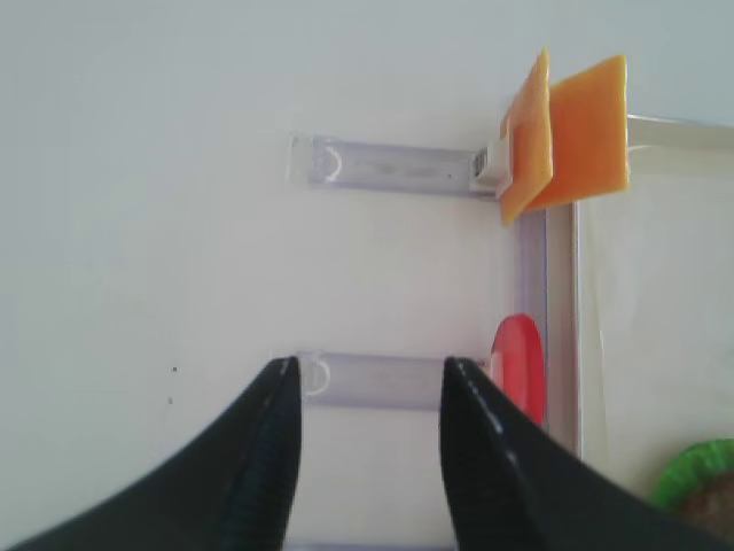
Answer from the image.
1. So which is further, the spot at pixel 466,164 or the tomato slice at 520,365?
the spot at pixel 466,164
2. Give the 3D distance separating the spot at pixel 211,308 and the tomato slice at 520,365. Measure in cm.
~20.4cm
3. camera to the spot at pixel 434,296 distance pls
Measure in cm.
~39.5cm
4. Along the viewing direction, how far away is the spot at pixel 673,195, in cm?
~42.1cm
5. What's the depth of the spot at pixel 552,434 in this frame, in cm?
~37.8cm
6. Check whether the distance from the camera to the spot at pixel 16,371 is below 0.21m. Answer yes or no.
no
